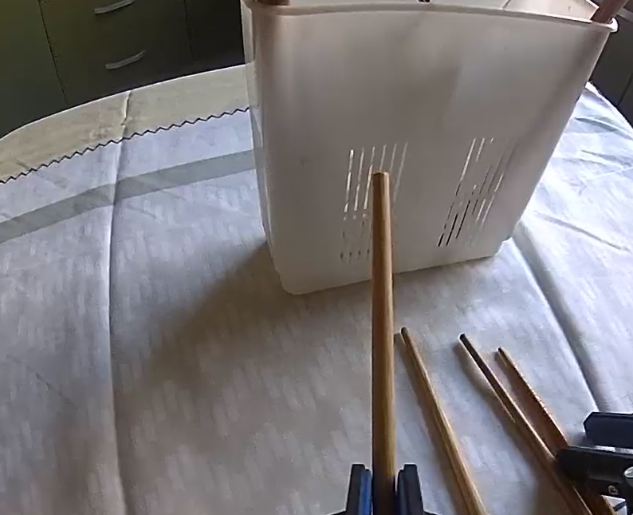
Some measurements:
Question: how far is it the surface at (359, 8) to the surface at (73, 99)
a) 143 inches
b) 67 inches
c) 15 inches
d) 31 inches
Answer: b)

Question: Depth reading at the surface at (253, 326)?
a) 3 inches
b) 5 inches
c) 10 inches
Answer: c)

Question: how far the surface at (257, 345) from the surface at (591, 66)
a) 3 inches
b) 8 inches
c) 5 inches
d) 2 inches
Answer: b)

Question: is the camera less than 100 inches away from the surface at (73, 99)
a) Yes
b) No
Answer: a)

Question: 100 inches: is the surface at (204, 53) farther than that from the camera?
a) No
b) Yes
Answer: a)

